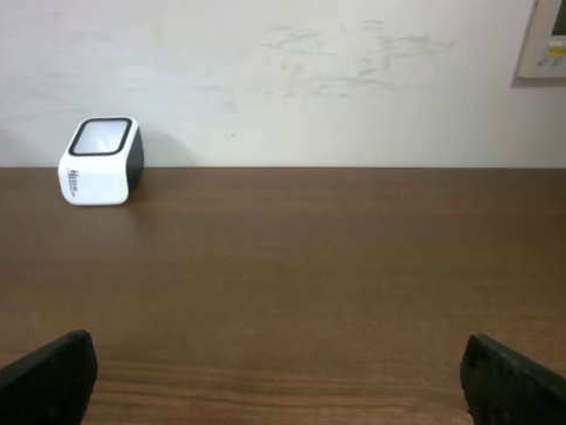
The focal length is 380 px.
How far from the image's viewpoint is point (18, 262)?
1.346 feet

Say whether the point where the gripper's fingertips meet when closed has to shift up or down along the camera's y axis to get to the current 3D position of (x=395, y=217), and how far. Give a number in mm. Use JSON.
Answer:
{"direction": "up", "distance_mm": 28}

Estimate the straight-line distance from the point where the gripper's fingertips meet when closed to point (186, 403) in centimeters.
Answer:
21.0

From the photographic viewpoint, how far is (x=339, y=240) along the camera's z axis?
17.55 inches

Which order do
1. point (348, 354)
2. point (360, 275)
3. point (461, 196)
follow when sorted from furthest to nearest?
point (461, 196), point (360, 275), point (348, 354)

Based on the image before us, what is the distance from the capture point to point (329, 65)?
0.559 m

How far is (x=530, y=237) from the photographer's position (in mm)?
450

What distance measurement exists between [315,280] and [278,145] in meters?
0.299

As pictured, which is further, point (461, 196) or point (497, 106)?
point (497, 106)

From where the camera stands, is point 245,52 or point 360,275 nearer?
point 360,275

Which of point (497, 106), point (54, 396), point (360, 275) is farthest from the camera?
point (497, 106)

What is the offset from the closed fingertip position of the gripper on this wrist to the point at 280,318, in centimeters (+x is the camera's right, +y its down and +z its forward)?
(-0.1, 5.9, 24.3)

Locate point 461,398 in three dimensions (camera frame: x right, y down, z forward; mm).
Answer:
(126, 131, 271)

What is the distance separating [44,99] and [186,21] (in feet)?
0.862

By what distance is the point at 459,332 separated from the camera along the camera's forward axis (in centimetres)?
32.4

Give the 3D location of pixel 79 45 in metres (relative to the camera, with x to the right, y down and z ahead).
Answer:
(-0.297, -0.244, 0.550)

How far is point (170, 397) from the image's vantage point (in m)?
0.272

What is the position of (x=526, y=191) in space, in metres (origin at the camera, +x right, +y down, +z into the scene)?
(0.354, -0.030, 0.557)

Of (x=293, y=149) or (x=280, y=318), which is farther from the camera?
(x=293, y=149)

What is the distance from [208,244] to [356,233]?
17.5 centimetres

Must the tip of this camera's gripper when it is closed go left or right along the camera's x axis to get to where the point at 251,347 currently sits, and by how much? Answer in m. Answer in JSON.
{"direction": "left", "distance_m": 0.024}

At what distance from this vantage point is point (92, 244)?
44.0cm

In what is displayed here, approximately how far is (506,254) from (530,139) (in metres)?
0.288

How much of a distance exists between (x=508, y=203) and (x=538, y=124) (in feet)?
0.560

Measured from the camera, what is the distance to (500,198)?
535 millimetres

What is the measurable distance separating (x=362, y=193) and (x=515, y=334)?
278 mm

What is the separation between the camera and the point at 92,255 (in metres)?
0.421
